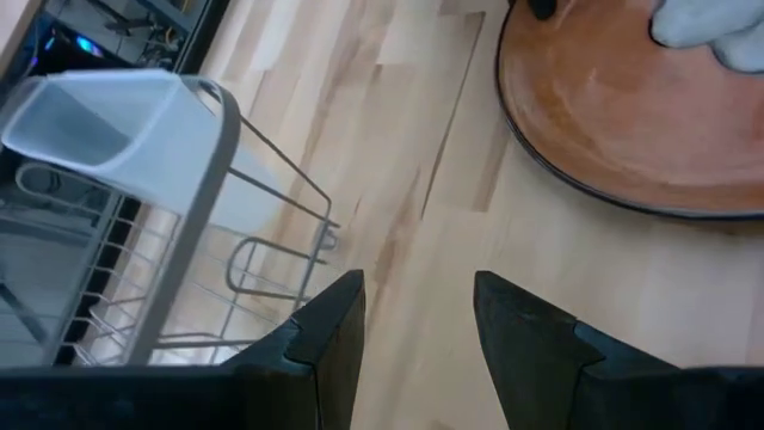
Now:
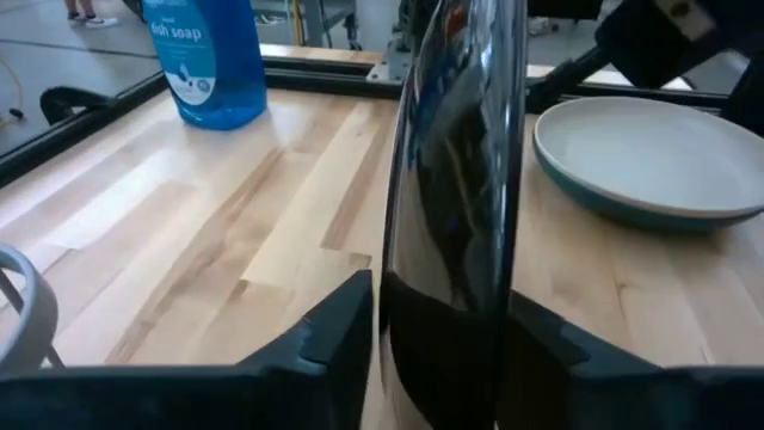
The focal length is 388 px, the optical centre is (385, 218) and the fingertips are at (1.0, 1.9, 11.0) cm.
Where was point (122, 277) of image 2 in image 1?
[300, 81]
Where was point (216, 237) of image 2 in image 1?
[352, 34]
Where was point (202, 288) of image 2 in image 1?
[351, 79]
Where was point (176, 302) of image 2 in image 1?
[336, 93]
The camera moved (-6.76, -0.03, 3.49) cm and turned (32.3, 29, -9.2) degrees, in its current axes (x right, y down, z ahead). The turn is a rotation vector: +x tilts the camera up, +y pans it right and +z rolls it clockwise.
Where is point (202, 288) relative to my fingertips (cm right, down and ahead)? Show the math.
Match in image 1: (351, 79)
Lens distortion: small
Corrected for the turn = (351, 79) rotated by (-32.3, -29, 9.2) degrees = (135, 282)
Disparity in x = 135 − 202 = -67 px
Pixels from centre = 135 − 385 = -250 px
Depth = (focal length × move right − pixels from centre × move ahead) ÷ disparity = (388 × (-6.76) − (-250) × 3.49) ÷ (-67) = (-2622.88 − (-872.5)) ÷ (-67) = -1750.38 ÷ (-67) = 26.1 cm
Right of the camera = (x − centre x) × depth ÷ focal length = (202 − 385) × 26.1 ÷ 388 = -12.3 cm
Down from the camera = (y − centre y) × depth ÷ focal length = (288 − 218) × 26.1 ÷ 388 = 4.7 cm
From the fingertips = (right, down, depth) − fingertips = (-12.3, 4.7, 26.1) − (1.0, 1.9, 11.0) = (-13.3, 2.8, 15.1) cm
Between the fingers? no
